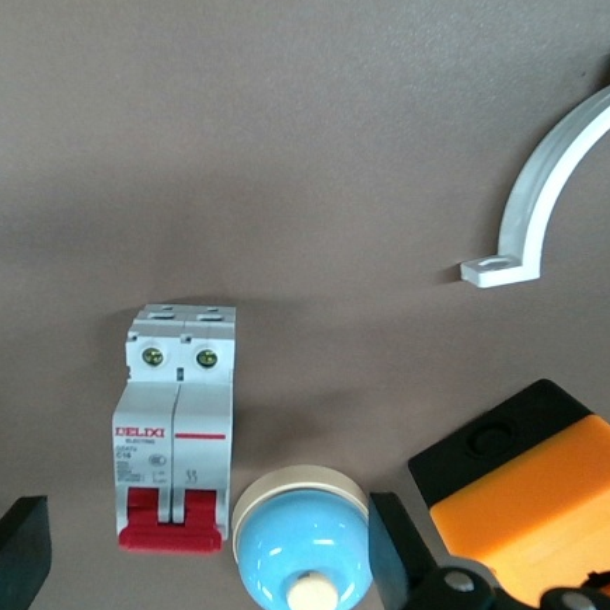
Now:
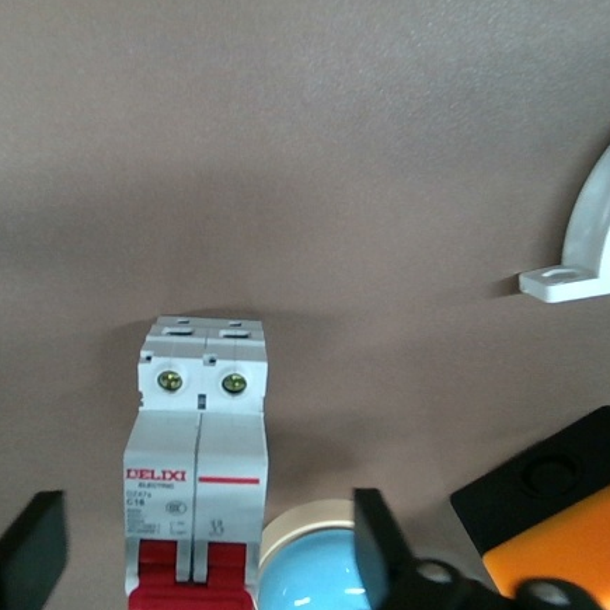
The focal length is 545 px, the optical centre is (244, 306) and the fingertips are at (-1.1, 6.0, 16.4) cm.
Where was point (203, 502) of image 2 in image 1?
[179, 455]
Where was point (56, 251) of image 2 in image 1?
[57, 248]
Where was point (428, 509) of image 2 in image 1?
[388, 472]
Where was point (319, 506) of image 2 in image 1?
[291, 471]
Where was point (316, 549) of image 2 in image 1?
[288, 506]
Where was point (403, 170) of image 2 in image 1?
[355, 174]
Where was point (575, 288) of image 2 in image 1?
[504, 274]
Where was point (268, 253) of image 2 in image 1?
[240, 247]
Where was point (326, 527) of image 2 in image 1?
[296, 488]
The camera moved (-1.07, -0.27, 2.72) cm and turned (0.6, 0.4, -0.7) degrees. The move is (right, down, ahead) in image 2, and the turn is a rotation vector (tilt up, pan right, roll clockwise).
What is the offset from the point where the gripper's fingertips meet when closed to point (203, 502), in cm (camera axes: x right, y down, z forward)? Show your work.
Same point in image 1: (179, 455)
Lens distortion: small
With the camera's turn undone = (179, 455) rotated by (-0.6, -0.4, 0.7) degrees = (173, 460)
Disparity in y = 460 - 502 = -42 px
Pixels from centre = 460 - 306 = 154 px
Depth = (focal length · move down - pixels from centre · move ahead) / disparity = (545 · (-0.27) - 154 · 2.72) / (-42) = (-147.15 - 418.88) / (-42) = -566.03 / (-42) = 13.5 cm
Right of the camera = (x - centre x) · depth / focal length = (203 - 244) · 13.5 / 545 = -1.0 cm
Down from the camera = (y - centre y) · depth / focal length = (502 - 306) · 13.5 / 545 = 4.9 cm
Offset = (right, down, depth) - fingertips = (-1.0, 4.9, 13.5) - (-1.1, 6.0, 16.4) = (0.1, -1.1, -2.9) cm
Between the fingers? maybe
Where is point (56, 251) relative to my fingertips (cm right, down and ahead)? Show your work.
Same point in image 1: (57, 248)
Lens distortion: small
With the camera's turn undone = (57, 248) rotated by (-0.6, -0.4, 0.7) degrees = (54, 251)
Disparity in x = 54 - 56 = -2 px, too small to triangulate
Depth by eye ≈ 18.0 cm
Right of the camera = (x - centre x) · depth / focal length = (56 - 244) · 18.0 / 545 = -6.2 cm
Down from the camera = (y - centre y) · depth / focal length = (251 - 306) · 18.0 / 545 = -1.8 cm
Offset = (right, down, depth) - fingertips = (-6.2, -1.8, 18.0) - (-1.1, 6.0, 16.4) = (-5.1, -7.8, 1.6) cm
Between the fingers? no
